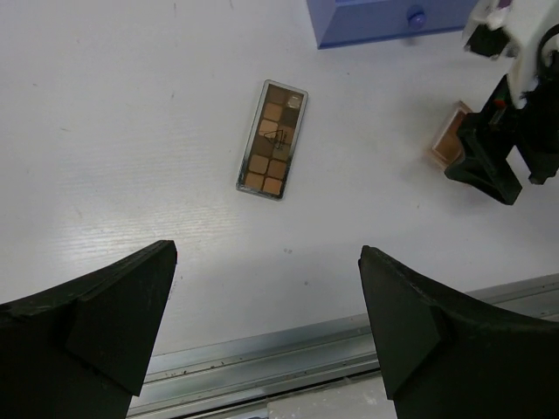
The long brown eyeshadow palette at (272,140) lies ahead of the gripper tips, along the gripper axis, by 0.222 m.
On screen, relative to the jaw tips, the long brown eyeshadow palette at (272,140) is higher.
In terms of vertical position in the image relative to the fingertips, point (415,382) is further down.
